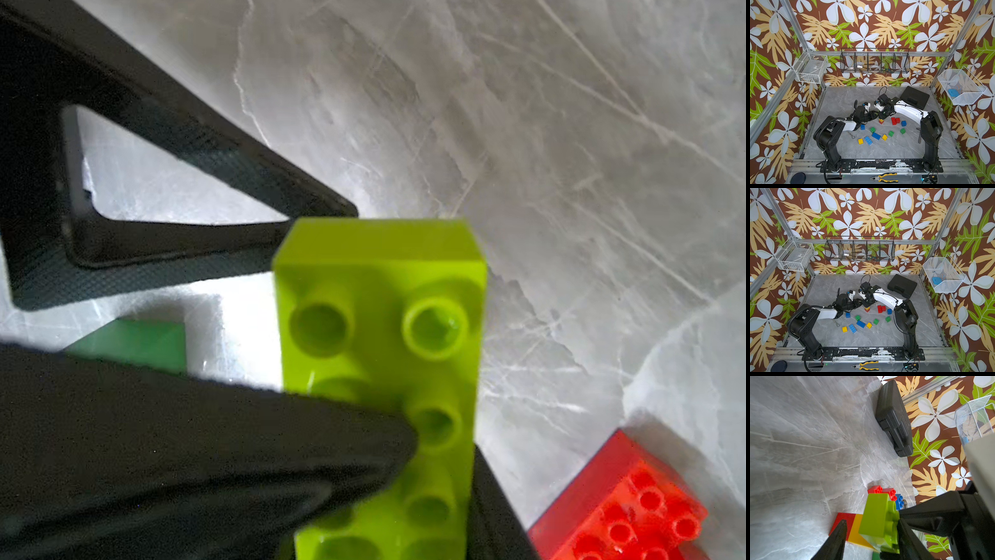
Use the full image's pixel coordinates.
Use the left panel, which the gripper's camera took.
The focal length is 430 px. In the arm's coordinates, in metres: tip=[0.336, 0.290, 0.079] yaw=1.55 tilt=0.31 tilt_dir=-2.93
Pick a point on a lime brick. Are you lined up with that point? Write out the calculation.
Lime brick: pixel (380, 273)
Where the gripper would land: (382, 467)
Gap right in the image ≈ 0.000 m
Gap up in the image ≈ 0.048 m
Image right, in the arm's axes = (cos(yaw), sin(yaw)) = (cos(1.55), sin(1.55)) = (0.021, 1.000)
Image up, in the arm's axes = (-sin(yaw), cos(yaw)) = (-1.000, 0.021)
Move = gap right × image right + gap up × image up = 0.000 × (0.021, 1.000) + 0.048 × (-1.000, 0.021) = (-0.048, 0.001) m
Target = tip + move = (0.336, 0.290) + (-0.048, 0.001) = (0.288, 0.291) m
Length of the move = √((-0.048)² + 0.001²) = 0.048 m
Lined up (within 0.02 m)? 0.048 ≥ 0.02, so no
